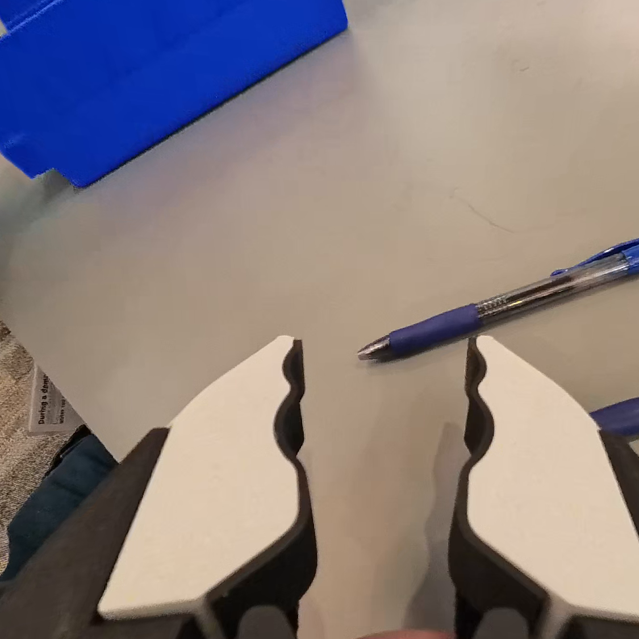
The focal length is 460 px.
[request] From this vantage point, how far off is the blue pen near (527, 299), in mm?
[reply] 178 mm from the camera.
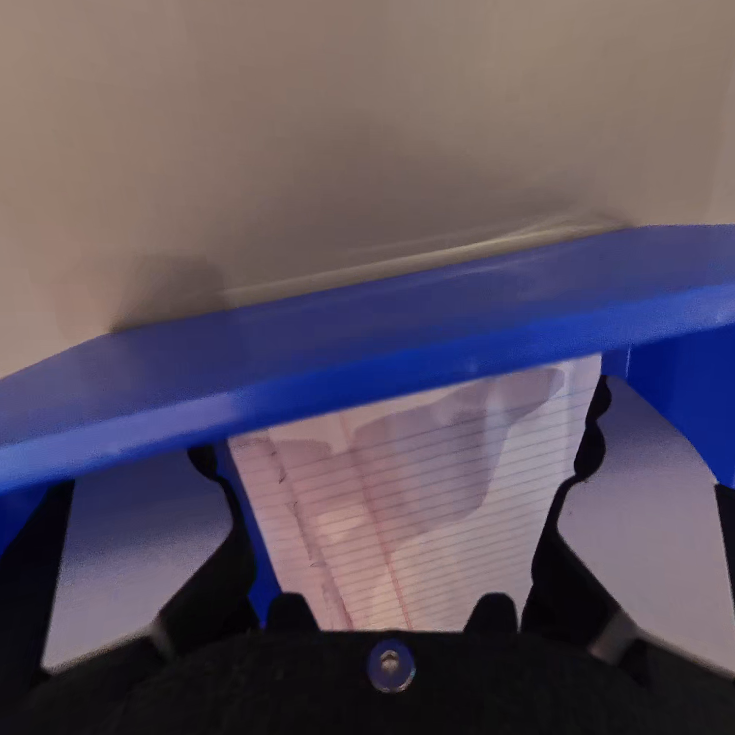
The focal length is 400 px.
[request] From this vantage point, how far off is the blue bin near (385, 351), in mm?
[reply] 49 mm from the camera.
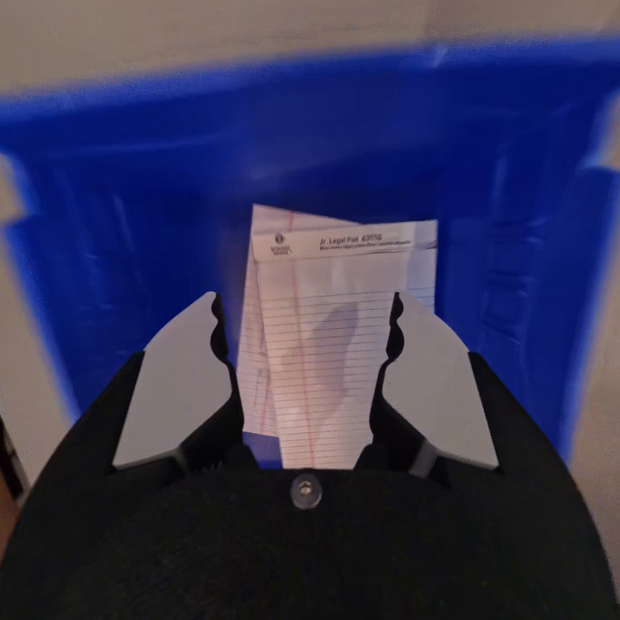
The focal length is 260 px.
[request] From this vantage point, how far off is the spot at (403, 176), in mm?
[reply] 165 mm from the camera.
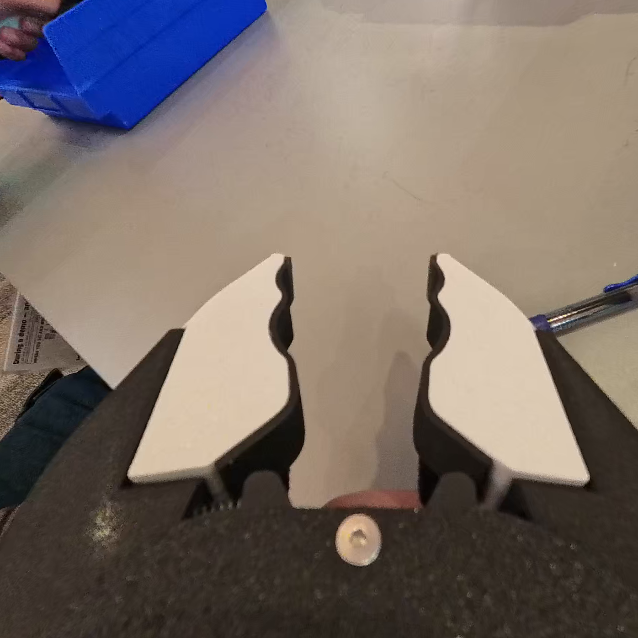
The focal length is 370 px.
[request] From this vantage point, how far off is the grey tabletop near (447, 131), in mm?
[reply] 252 mm from the camera.
